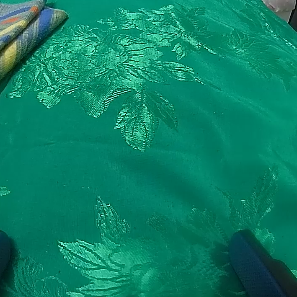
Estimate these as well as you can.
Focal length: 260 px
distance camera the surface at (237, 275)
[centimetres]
9.3
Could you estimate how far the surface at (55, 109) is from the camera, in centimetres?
14.0
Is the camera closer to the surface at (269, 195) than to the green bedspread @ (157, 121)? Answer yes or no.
yes
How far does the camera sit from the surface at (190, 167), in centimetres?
12.0
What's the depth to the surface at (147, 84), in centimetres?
15.8
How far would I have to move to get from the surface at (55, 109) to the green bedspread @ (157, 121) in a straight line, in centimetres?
5.8
